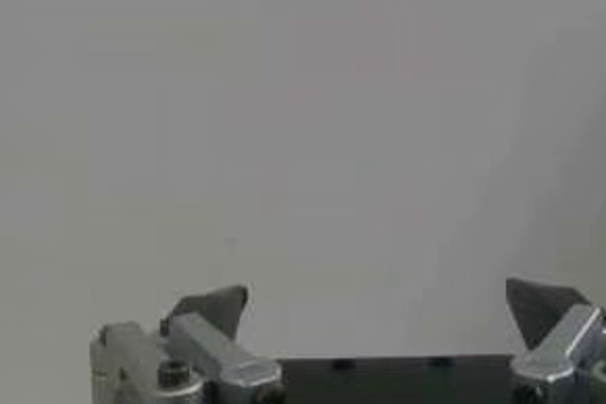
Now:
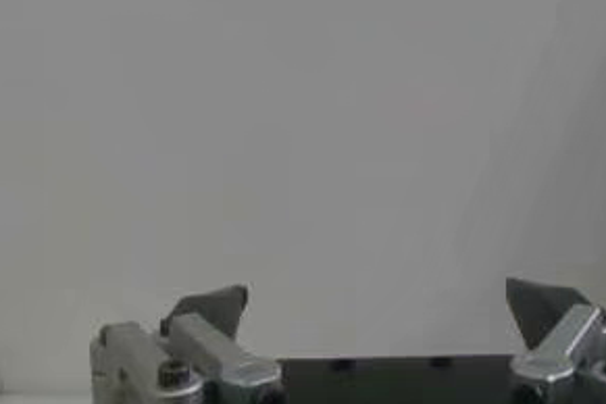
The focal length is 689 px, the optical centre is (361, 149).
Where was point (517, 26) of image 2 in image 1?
[486, 108]
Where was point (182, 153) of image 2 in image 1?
[137, 230]
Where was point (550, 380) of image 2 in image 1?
on the gripper
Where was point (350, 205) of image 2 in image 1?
[311, 288]
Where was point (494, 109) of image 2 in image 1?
[462, 192]
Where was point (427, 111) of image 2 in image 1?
[394, 193]
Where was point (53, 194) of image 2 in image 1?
out of view
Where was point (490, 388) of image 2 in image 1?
on the gripper
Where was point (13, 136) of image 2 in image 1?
out of view
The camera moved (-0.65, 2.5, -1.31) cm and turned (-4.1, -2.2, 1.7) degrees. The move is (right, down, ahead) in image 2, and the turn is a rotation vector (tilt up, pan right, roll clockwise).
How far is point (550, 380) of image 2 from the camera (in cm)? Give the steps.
Match in image 1: it moves with the camera, so can't triangulate
Estimated depth: about 14.9 cm
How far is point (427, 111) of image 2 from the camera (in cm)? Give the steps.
Match in image 1: (394, 193)
Lens distortion: small
With the camera's turn undone = (394, 193) rotated by (4.1, 2.2, -1.7) degrees = (421, 142)
Disparity in y = 142 - 111 = 31 px
Pixels from centre = 142 - 149 = -7 px
Depth = (focal length * move down - pixels from centre * move ahead) / disparity = (689 * 2.5 - (-7) * (-1.31)) / 31 = (1722.5 - 9.17) / 31 = 1713.33 / 31 = 55.3 cm
